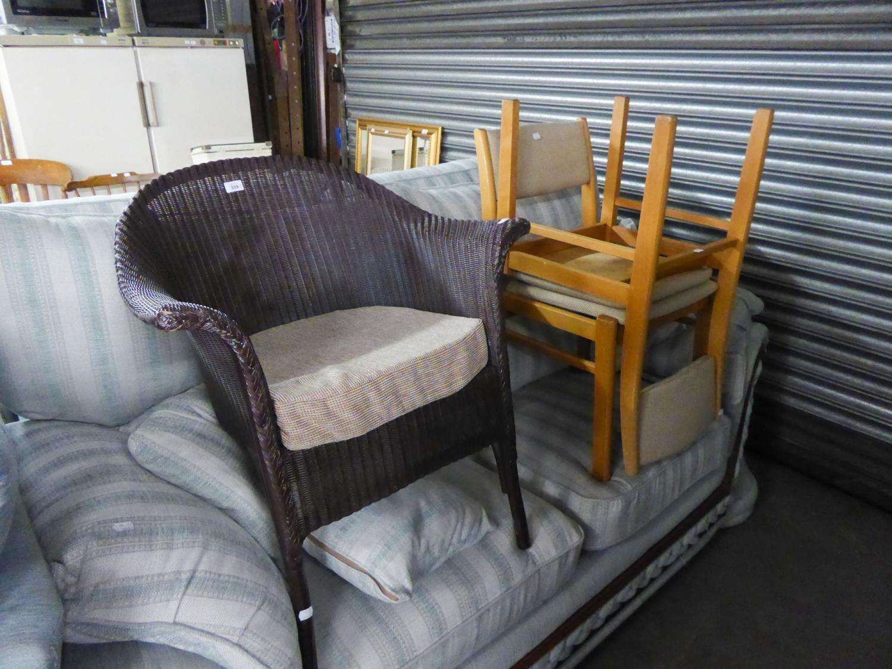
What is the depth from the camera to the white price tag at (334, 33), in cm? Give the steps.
Edges: (331, 12), (334, 53)
True size across the view ~ 22.8 cm
Size in the image = sqrt((334 - 331)**2 + (53 - 12)**2) = 41 px
Focal length ~ 640 px
Distance = focal length * true size / size in the image = 640 * 22.8 / 41 = 355.9 cm
